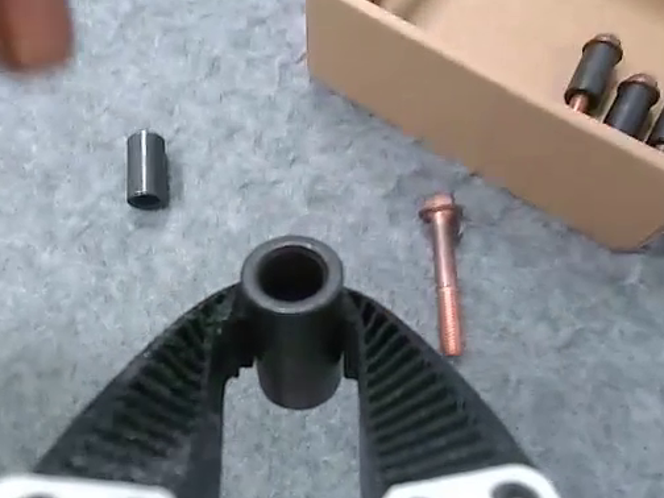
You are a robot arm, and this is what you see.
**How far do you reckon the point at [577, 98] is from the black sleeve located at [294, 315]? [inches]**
9.6 inches.

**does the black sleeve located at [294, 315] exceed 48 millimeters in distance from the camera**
Yep.

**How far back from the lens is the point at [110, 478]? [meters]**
0.083 meters.

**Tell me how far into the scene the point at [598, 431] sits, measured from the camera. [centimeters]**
24.6 centimeters.

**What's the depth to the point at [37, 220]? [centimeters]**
27.8 centimeters.

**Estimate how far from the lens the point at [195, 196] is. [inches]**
11.2 inches.

